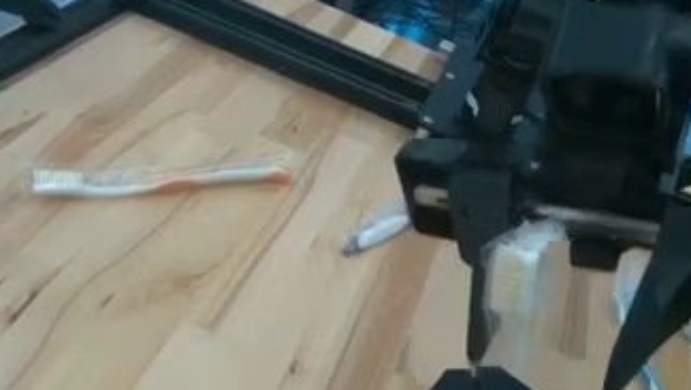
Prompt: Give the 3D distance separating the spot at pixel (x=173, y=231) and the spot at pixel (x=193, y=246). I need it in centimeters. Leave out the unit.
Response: 1.9

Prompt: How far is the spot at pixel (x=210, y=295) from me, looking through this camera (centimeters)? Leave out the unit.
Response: 44.9

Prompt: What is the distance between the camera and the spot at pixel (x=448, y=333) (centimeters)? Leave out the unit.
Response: 47.4

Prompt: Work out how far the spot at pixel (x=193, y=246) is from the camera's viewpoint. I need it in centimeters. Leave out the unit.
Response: 47.8

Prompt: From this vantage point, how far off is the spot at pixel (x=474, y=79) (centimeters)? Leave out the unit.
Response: 70.8

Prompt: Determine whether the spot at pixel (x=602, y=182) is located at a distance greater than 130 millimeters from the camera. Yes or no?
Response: Yes.

